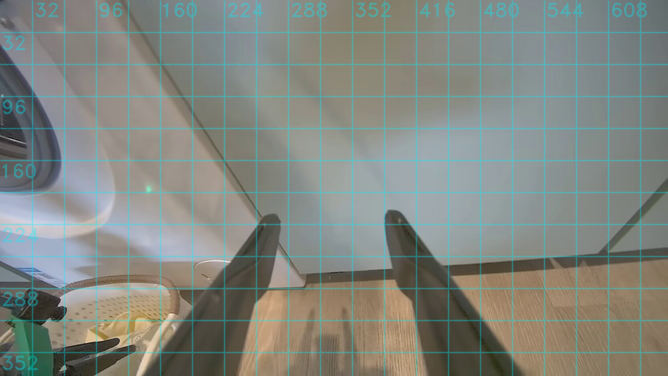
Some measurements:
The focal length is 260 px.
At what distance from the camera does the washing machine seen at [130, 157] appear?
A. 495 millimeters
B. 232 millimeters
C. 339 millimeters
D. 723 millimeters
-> B
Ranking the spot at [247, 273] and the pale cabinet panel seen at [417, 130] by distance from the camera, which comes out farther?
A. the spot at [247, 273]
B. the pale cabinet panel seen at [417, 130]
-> B
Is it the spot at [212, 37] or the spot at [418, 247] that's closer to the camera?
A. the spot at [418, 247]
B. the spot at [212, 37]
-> A
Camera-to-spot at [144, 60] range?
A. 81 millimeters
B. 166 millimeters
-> B
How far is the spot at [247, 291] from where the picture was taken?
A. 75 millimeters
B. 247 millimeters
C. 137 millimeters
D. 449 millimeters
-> A
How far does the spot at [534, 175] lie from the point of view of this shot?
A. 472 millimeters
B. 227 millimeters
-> B
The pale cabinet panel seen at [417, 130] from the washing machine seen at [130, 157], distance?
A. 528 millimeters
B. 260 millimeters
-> B
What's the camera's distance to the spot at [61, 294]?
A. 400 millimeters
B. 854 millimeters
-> A
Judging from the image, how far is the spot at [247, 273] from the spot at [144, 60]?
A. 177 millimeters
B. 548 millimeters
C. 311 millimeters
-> A
